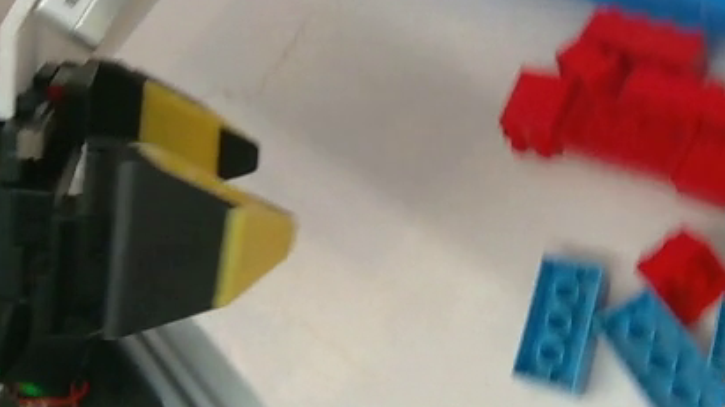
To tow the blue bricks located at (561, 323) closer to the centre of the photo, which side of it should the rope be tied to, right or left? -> left
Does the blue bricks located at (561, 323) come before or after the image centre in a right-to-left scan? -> before
